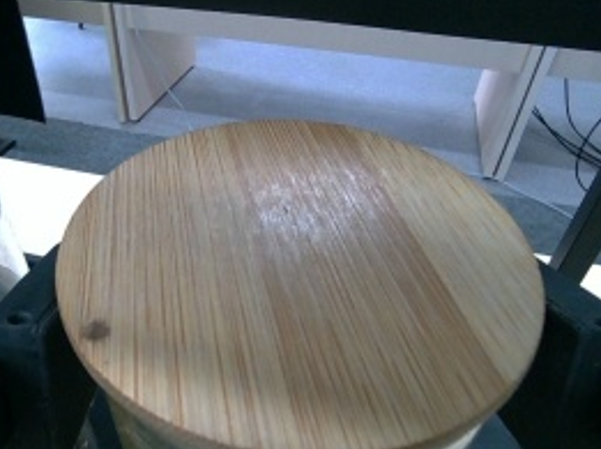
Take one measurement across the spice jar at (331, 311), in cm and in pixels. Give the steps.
Real size ≈ 5.1 cm
Edge pixels: (63, 311), (542, 311)
Apparent size = 542 − 63 = 479 px
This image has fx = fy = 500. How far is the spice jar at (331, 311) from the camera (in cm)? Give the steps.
Distance = focal length × real size / apparent size = 500 × 5.1 / 479 = 5.3 cm
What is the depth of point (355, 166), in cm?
7.3
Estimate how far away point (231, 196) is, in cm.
6.8
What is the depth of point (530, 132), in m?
1.673
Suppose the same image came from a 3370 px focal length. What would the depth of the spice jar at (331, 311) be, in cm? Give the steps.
Distance = focal length × real size / apparent size = 3370 × 5.1 / 479 = 35.9 cm
